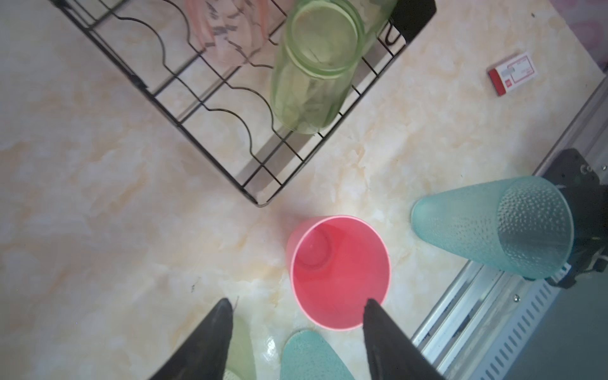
Query: Which sideways direction should the gripper take to line up with the dish rack at 212,98?
Result: left
Query: Can you confirm whether the pink cup at 336,252 is to the right of the gripper? (yes/no)
Result: yes
Query: With the pink cup at 336,252 as the fixed target, is the dish rack at 212,98 moved down or up in the image?
Result: down
